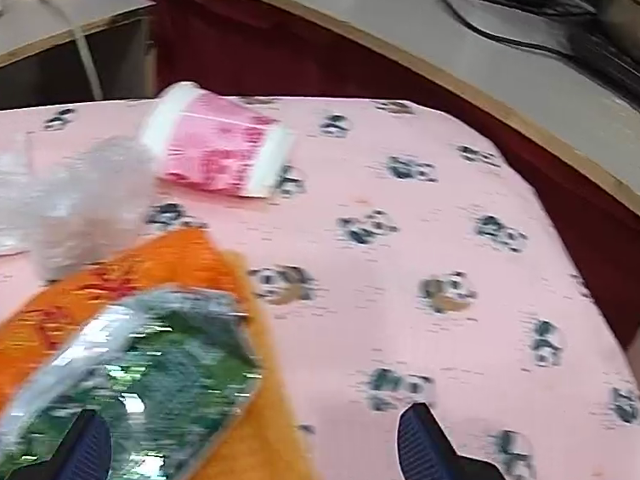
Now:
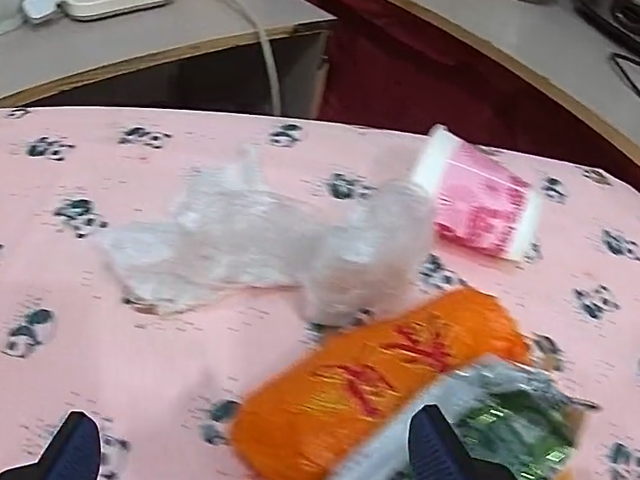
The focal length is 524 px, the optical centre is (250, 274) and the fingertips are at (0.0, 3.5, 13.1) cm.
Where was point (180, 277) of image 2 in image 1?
out of view
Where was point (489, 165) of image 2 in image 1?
[229, 110]
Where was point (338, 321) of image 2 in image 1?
[63, 274]
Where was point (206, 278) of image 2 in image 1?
out of view
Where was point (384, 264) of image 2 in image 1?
[79, 215]
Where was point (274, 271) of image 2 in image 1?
[9, 238]
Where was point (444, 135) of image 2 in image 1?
[186, 91]
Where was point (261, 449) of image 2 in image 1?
out of view
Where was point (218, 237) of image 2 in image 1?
out of view
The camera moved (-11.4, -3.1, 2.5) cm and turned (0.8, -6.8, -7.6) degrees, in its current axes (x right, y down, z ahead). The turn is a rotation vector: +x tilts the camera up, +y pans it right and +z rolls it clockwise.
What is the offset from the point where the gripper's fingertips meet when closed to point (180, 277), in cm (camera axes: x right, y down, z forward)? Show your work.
Same point in image 1: out of view, so can't triangulate
Depth ≈ 25.6 cm
Right of the camera = (x - centre x) · depth / focal length = (180 - 250) · 25.6 / 524 = -3.4 cm
Down from the camera = (y - centre y) · depth / focal length = (277 - 274) · 25.6 / 524 = 0.1 cm
Offset = (right, down, depth) - fingertips = (-3.4, 0.1, 25.6) - (0.0, 3.5, 13.1) = (-3.4, -3.4, 12.5) cm
Between the fingers? no
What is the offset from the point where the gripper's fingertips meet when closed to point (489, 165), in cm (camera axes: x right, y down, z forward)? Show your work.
Same point in image 1: (229, 110)
Lens distortion: too large to triangulate
Depth ≈ 30.7 cm
Right of the camera ≈ 15.3 cm
Down from the camera ≈ -7.0 cm
Offset = (right, down, depth) - fingertips = (15.3, -7.0, 30.7) - (0.0, 3.5, 13.1) = (15.3, -10.5, 17.6) cm
Between the fingers? no
